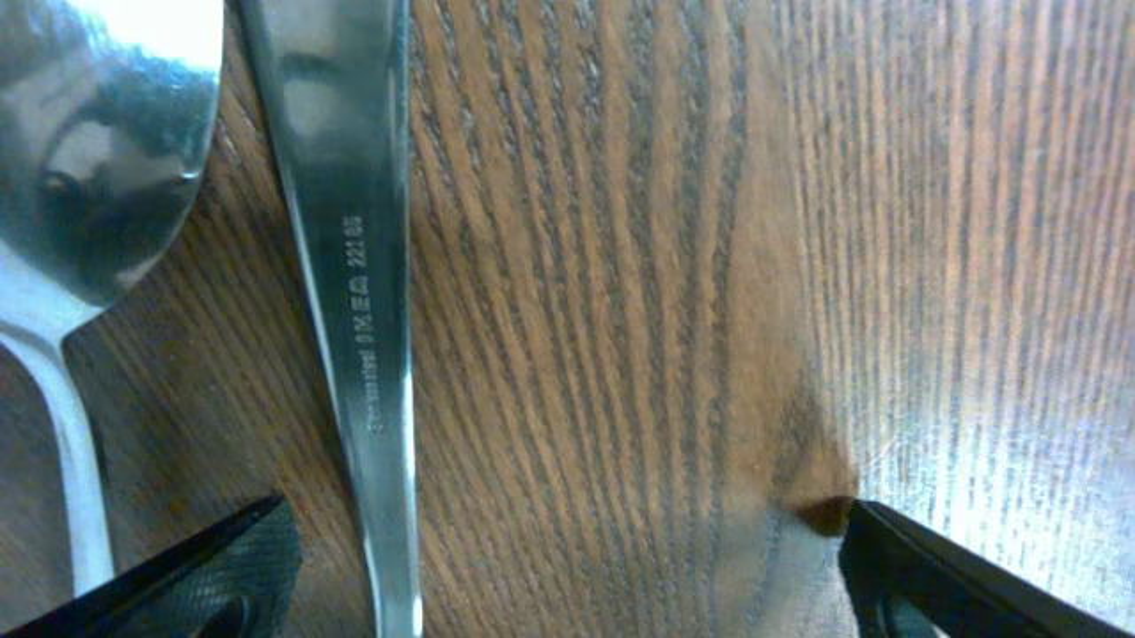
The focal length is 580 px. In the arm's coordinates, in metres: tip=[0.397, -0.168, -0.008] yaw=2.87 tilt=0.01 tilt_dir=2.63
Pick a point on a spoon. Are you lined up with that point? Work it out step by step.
Spoon: pixel (109, 61)
Where the gripper would land: (561, 519)
Offset right in the picture ≈ -0.047 m
Offset up in the picture ≈ 0.070 m
Picture right, in the arm's axes = (cos(yaw), sin(yaw)) = (cos(2.87), sin(2.87)) = (-0.963, 0.268)
Picture up, in the arm's axes = (-sin(yaw), cos(yaw)) = (-0.268, -0.963)
Move = offset right × picture right + offset up × picture up = -0.047 × (-0.963, 0.268) + 0.070 × (-0.268, -0.963) = (0.027, -0.080) m
Goal = tip + move = (0.397, -0.168) + (0.027, -0.080) = (0.424, -0.248) m
Length of the move = √(0.027² + (-0.080)²) = 0.084 m
Lined up (within 0.02 m)? 0.084 ≥ 0.02, so no
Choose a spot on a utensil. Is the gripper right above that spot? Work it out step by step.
Utensil: pixel (328, 45)
Where the gripper would land: (561, 519)
Offset right in the picture ≈ -0.026 m
Offset up in the picture ≈ 0.072 m
Picture right, in the arm's axes = (cos(yaw), sin(yaw)) = (cos(2.87), sin(2.87)) = (-0.963, 0.268)
Picture up, in the arm's axes = (-sin(yaw), cos(yaw)) = (-0.268, -0.963)
Move = offset right × picture right + offset up × picture up = -0.026 × (-0.963, 0.268) + 0.072 × (-0.268, -0.963) = (0.006, -0.076) m
Goal = tip + move = (0.397, -0.168) + (0.006, -0.076) = (0.403, -0.244) m
Length of the move = √(0.006² + (-0.076)²) = 0.076 m
Lined up (within 0.02 m)? 0.076 ≥ 0.02, so no
